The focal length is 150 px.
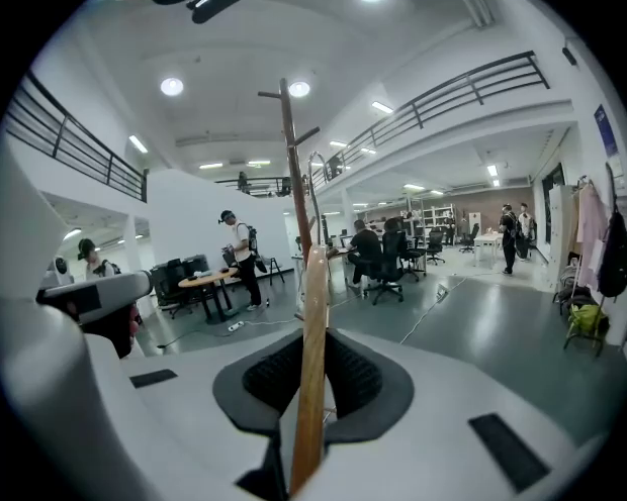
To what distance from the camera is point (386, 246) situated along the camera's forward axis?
203.6 cm

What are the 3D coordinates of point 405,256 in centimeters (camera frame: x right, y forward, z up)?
(179.5, 272.6, -10.6)

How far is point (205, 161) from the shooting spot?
15.463 ft

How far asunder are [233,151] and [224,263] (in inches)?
175.80

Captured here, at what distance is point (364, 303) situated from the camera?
2310 millimetres

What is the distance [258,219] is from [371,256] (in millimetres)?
3610

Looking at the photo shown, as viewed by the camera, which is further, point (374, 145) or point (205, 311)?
point (374, 145)

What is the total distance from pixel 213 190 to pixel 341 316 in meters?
4.548

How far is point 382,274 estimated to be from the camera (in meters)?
2.076

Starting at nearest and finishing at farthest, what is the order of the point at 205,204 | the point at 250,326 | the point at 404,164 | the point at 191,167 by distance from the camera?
the point at 250,326 → the point at 404,164 → the point at 205,204 → the point at 191,167

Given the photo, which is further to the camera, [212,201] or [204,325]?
[212,201]

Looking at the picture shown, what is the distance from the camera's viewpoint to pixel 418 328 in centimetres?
142.7

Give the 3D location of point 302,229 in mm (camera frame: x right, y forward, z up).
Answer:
(-32, 457, 63)

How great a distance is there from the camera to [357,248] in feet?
8.080

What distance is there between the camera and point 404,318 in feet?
5.525

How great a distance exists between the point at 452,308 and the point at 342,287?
82.48 inches

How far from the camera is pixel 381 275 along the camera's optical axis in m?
2.097

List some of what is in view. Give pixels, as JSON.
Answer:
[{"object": "hanger", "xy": [314, 337]}, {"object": "tall pole", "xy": [291, 166]}]
